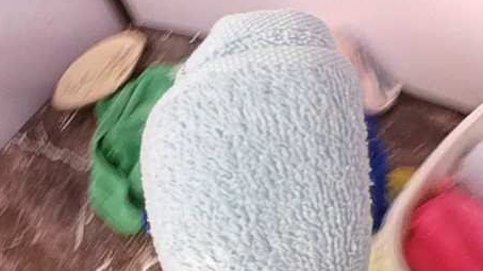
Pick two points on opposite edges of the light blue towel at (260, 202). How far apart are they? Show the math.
Actual size ≈ 5.1 cm
Endpoints: (147, 207), (369, 199)
Apparent size = sqrt((369 - 147)^2 + (207 - 199)^2) = 222 px
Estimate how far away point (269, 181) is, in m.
0.07
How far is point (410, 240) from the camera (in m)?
0.25
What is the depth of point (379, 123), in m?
0.40
